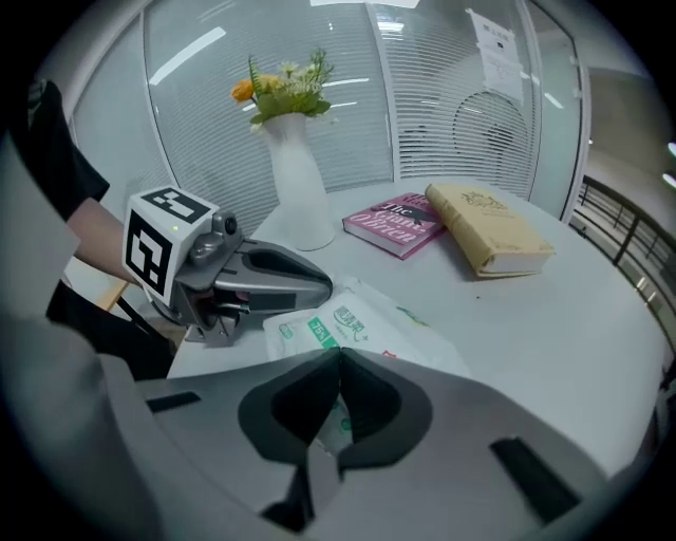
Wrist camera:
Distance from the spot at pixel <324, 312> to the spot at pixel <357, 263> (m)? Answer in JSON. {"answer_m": 0.140}
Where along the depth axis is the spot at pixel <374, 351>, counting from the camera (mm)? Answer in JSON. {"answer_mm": 111}
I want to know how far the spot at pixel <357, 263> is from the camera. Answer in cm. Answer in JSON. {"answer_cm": 25.9}
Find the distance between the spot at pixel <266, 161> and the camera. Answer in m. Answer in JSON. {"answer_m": 0.576}
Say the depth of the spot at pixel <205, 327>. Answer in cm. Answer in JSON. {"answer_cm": 12.4}
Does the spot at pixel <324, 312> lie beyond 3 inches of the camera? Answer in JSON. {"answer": true}
